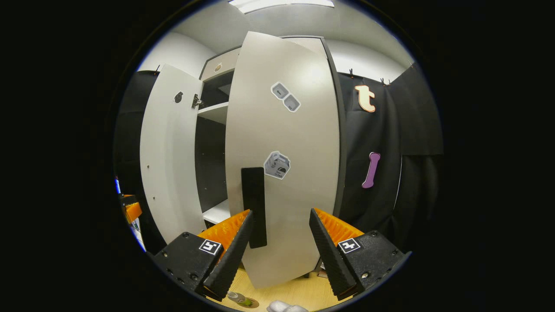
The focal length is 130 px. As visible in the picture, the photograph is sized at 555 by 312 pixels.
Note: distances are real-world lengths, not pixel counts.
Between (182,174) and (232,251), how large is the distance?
1.325 feet

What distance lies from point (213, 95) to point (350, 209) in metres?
1.18

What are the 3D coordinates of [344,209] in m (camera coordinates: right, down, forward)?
(0.498, 0.362, 0.835)

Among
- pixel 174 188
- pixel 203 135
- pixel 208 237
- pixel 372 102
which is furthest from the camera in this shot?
pixel 372 102

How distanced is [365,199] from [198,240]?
1.05 m

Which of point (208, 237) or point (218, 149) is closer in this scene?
point (208, 237)

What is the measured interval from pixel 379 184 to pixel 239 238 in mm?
1043

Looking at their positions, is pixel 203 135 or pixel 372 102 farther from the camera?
pixel 372 102

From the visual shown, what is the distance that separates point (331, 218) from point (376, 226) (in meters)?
1.18

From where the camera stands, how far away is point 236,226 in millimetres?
112

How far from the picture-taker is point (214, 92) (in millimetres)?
456

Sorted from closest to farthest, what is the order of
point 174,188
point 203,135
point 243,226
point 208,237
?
point 208,237, point 243,226, point 174,188, point 203,135

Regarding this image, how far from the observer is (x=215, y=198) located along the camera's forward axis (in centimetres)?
54.1

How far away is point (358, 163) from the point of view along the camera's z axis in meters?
0.78

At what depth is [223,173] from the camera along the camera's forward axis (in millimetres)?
617

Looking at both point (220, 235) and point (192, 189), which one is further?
point (192, 189)

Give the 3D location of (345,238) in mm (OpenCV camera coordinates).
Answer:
(56, 67, 80)

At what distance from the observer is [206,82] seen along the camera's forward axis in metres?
0.36

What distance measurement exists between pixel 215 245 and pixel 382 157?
1063 millimetres

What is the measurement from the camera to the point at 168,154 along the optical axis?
0.931 ft

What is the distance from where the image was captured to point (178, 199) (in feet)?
1.06

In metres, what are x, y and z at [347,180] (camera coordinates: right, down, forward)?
(0.486, 0.111, 0.809)

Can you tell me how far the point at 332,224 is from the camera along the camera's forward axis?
107 mm
